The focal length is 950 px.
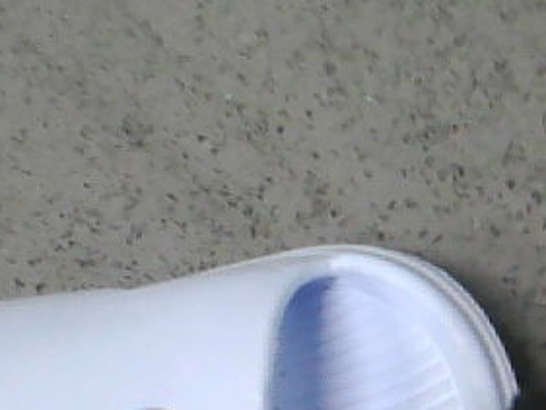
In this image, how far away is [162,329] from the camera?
22.1cm

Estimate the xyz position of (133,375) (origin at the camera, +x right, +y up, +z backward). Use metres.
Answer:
(-0.031, -0.038, -0.214)

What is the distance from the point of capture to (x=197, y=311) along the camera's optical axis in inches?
8.71

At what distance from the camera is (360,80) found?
0.933 ft

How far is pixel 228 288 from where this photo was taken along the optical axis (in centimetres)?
22.5

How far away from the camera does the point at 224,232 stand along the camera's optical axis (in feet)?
0.939

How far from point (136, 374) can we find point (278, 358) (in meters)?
0.032

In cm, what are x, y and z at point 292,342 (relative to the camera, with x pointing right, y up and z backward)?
(0.5, -3.2, -22.0)

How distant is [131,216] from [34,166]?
0.208 ft

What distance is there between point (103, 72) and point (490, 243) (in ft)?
0.598

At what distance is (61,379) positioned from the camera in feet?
0.724

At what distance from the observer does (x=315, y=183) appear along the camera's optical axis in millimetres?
275

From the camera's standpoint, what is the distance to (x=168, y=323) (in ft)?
0.728

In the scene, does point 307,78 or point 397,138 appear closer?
point 397,138

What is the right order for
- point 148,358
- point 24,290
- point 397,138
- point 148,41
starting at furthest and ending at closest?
point 148,41 → point 24,290 → point 397,138 → point 148,358

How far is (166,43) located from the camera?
348 millimetres

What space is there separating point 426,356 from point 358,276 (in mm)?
28

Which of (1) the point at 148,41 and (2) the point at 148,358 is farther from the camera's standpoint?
(1) the point at 148,41

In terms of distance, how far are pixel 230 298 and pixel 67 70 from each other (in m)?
0.184

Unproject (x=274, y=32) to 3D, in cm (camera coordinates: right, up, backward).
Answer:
(0.1, 5.8, -31.7)

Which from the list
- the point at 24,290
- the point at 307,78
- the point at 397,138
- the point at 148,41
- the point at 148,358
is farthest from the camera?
the point at 148,41

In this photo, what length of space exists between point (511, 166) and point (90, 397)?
11.7cm

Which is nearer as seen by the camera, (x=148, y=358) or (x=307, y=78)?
(x=148, y=358)
